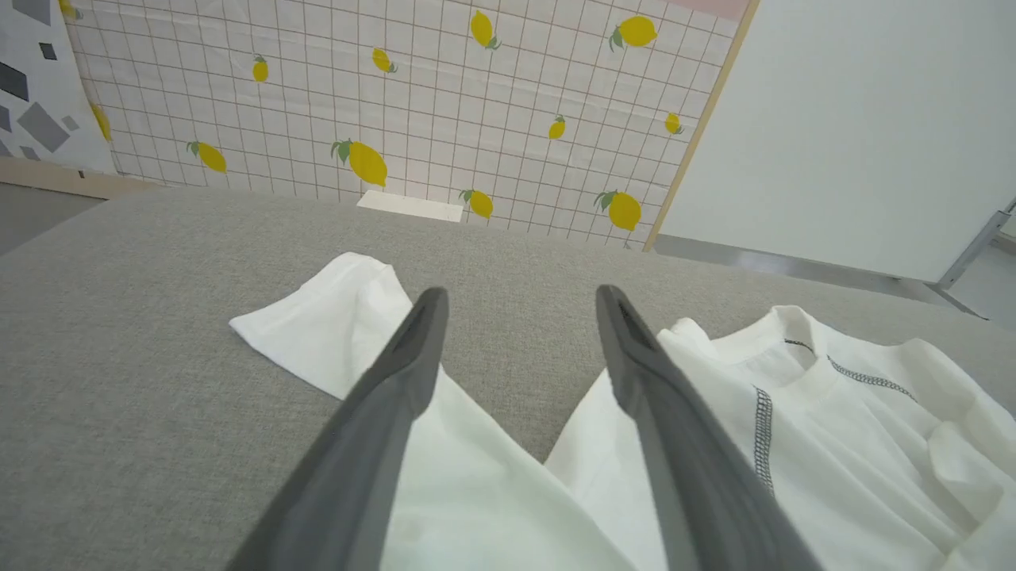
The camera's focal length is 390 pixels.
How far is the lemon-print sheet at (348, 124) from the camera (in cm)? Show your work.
Actual size ~ 124.5 cm
Endpoints: (108, 124), (697, 124)
Apparent size = 697 - 108 = 589 px
Distance = focal length * actual size / apparent size = 390 * 124.5 / 589 = 82.4 cm
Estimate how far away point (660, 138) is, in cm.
81.9
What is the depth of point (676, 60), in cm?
73.8
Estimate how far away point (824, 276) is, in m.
1.253
